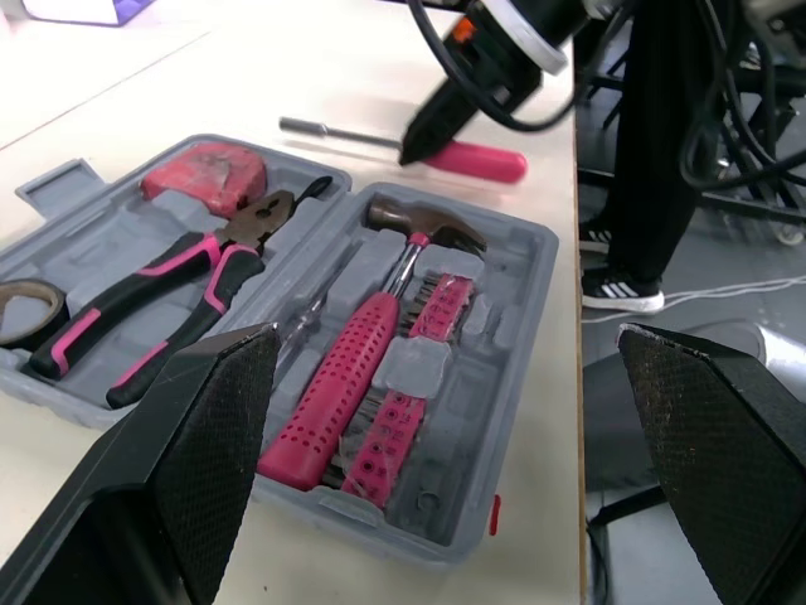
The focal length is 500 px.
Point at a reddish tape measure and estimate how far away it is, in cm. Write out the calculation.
Position in the image: (202, 178)
Endpoints: (163, 165), (265, 188)
Span in the image = sqrt((265 - 163)**2 + (188 - 165)**2) = 105 px
Actual span ~ 6.2 cm
Depth = focal length * actual span / span in the image = 500 * 6.2 / 105 = 29.5 cm
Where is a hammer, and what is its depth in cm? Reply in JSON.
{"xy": [365, 364], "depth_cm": 21.2}
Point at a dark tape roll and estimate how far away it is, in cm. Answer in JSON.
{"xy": [25, 304], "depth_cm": 23.0}
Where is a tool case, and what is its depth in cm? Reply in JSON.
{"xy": [510, 322], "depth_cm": 24.5}
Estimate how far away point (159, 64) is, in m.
0.459
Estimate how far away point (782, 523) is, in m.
0.060
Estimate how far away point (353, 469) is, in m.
0.180
